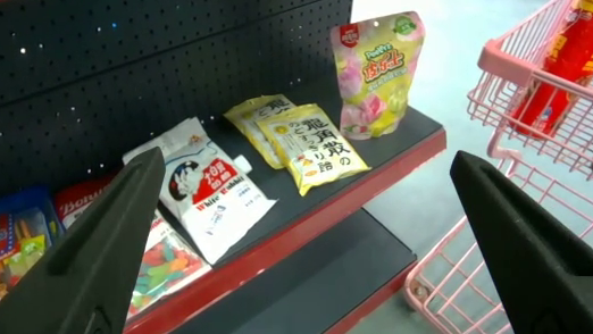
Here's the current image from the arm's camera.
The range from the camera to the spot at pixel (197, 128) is 60.4 centimeters.
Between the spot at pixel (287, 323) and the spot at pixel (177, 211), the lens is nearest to the spot at pixel (177, 211).
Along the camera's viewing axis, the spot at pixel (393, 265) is 91.3 centimeters out.
